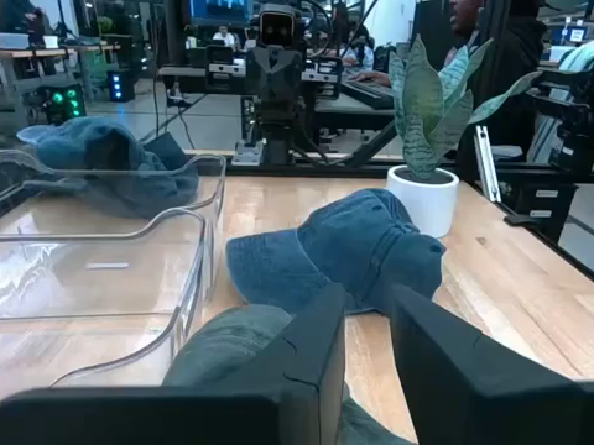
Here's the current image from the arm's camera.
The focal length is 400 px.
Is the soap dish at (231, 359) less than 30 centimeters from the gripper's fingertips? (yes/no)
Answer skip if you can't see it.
skip
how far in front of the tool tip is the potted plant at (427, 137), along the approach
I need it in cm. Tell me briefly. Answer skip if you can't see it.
About 41.4 centimeters along the axis.
